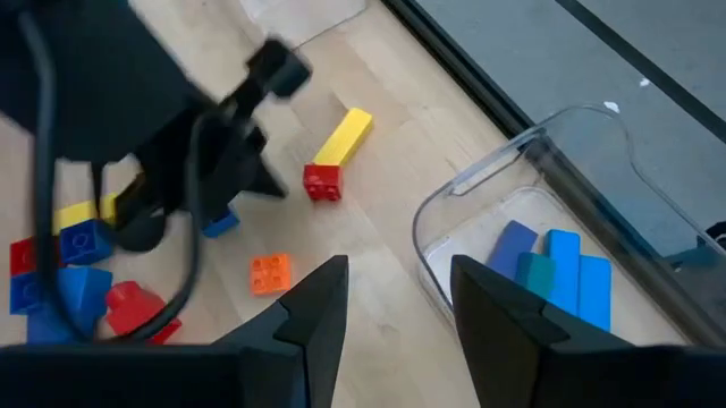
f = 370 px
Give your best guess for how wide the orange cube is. 35 millimetres.
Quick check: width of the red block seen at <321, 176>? 35 millimetres.
